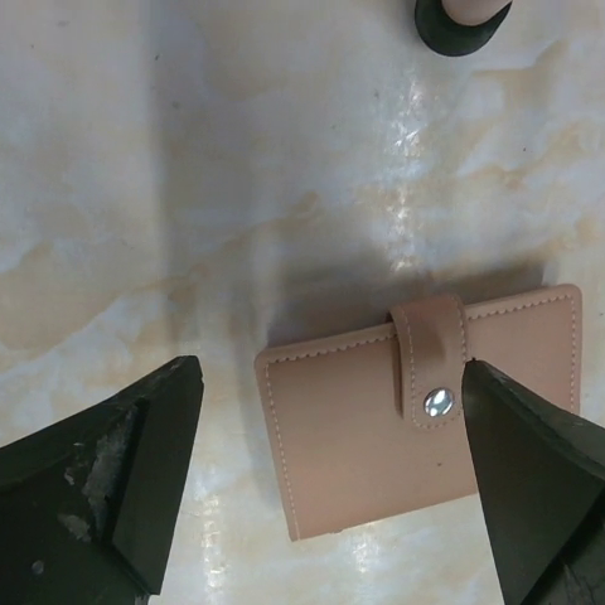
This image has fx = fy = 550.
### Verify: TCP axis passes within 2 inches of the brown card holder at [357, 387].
yep

